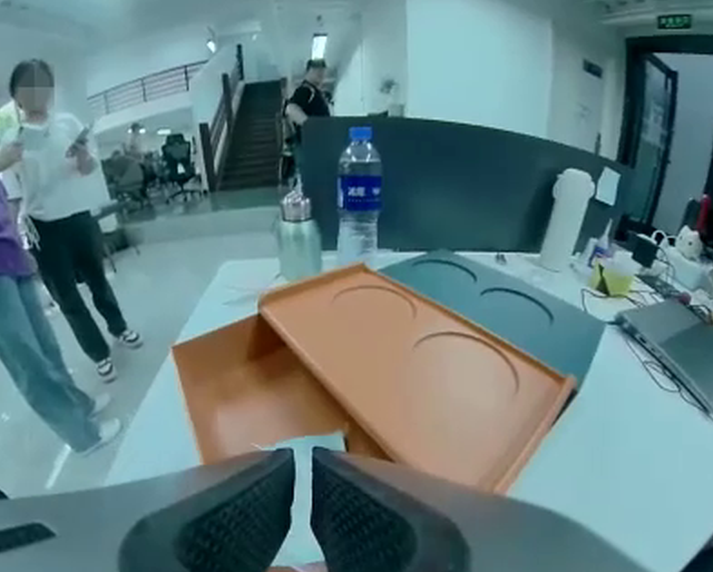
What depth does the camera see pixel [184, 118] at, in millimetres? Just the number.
3146
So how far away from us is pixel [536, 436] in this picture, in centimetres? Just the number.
14.0
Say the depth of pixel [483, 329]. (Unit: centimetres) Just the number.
23.2
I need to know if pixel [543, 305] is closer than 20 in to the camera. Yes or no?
Yes.
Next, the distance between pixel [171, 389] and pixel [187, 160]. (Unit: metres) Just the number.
4.436
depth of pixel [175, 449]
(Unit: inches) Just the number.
6.9
